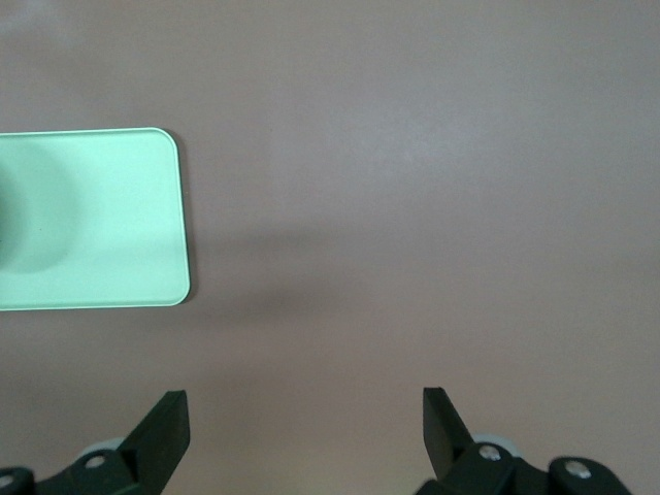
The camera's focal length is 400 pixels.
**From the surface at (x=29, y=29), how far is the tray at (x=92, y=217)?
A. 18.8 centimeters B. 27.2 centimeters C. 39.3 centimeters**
B

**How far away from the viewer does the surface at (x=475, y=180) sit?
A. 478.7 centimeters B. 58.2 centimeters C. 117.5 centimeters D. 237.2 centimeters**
B

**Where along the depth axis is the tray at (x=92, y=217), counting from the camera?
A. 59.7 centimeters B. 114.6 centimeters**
A

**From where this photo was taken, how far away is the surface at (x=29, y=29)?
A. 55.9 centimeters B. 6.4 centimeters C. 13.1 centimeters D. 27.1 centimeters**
A

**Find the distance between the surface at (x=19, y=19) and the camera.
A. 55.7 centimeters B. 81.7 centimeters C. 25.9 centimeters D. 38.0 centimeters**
A

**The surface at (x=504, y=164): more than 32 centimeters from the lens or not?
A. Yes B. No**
A

